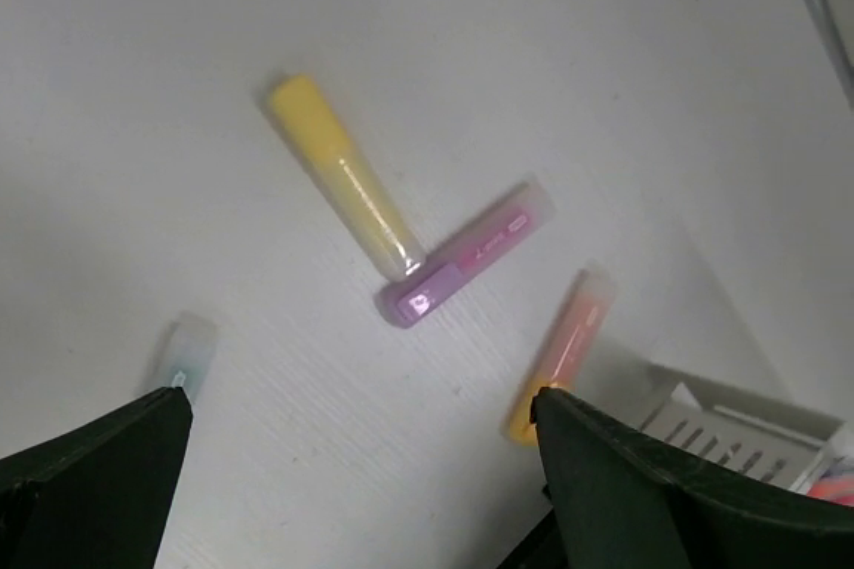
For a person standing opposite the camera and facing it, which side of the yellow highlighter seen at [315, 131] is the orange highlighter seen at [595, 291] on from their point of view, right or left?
Left.
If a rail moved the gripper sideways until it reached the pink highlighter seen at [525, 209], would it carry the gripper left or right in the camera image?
Right.
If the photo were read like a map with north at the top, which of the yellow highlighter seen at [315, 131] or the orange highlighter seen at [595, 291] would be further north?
The yellow highlighter.
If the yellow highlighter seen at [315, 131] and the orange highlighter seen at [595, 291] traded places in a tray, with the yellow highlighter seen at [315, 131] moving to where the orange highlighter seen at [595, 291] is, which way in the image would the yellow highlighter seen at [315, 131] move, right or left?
Right.
